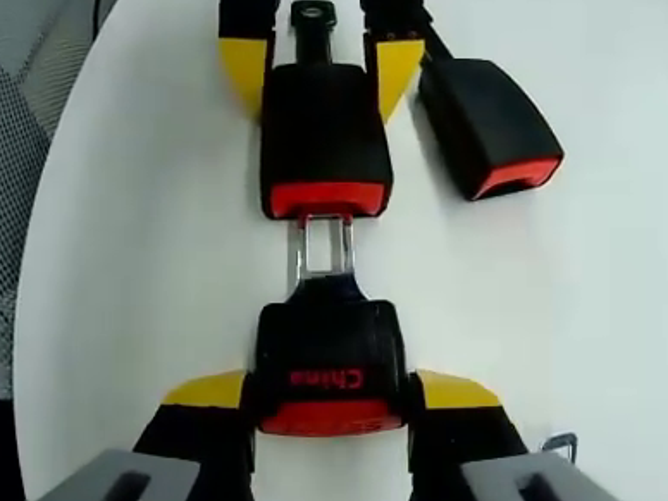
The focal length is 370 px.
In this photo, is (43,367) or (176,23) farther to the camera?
(176,23)

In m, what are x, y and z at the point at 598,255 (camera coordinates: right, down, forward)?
(0.143, 0.006, 0.160)

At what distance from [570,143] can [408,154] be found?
113mm

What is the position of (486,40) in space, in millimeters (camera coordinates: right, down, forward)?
(108, -142, 206)

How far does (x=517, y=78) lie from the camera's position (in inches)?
7.75

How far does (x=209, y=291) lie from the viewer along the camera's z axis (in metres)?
0.139

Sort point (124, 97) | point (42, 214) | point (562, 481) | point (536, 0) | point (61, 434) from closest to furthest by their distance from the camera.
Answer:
point (562, 481) < point (61, 434) < point (42, 214) < point (124, 97) < point (536, 0)

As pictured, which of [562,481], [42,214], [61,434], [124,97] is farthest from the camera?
[124,97]

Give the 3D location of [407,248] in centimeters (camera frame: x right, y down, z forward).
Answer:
(3.1, -0.1, 15.2)

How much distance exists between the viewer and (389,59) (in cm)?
13.6

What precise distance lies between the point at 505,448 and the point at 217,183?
5.79 inches

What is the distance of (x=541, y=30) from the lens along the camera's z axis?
22.0 centimetres

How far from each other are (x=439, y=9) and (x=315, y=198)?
7.43 inches

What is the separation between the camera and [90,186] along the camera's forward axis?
0.150 metres

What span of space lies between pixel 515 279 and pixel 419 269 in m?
0.047

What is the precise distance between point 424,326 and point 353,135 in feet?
0.265

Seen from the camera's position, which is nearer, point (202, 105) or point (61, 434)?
point (61, 434)

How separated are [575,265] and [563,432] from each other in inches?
3.24

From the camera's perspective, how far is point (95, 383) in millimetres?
120

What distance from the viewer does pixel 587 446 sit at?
0.125 meters

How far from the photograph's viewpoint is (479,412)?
0.271 feet

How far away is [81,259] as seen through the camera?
13.7cm
